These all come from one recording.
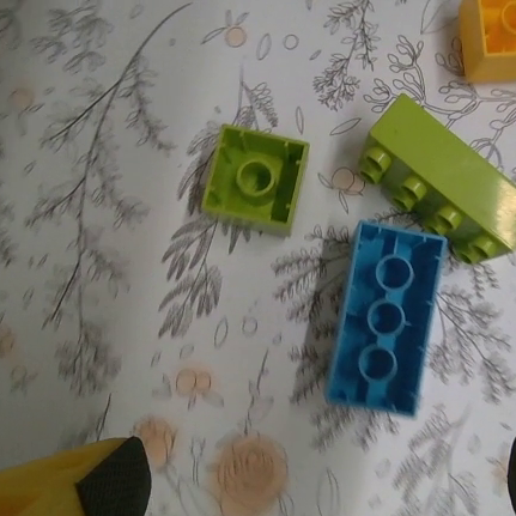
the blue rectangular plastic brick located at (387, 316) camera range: 165 mm
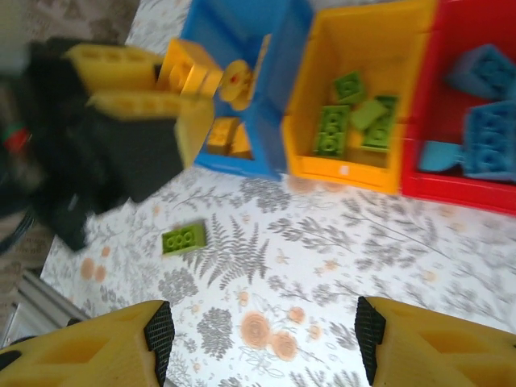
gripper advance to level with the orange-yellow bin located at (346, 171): 236 mm
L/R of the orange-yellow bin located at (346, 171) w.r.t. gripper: Right
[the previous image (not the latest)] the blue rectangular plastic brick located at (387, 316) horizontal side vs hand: Right
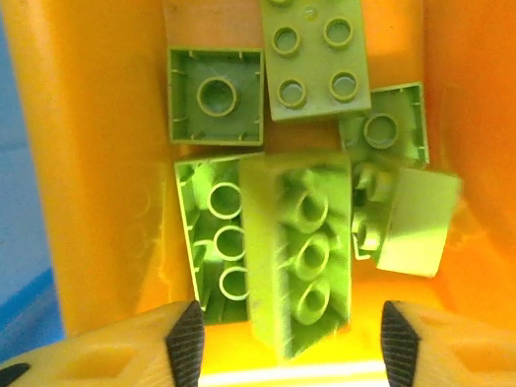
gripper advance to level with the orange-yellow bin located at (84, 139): 9 mm
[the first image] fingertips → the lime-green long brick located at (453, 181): 104 mm
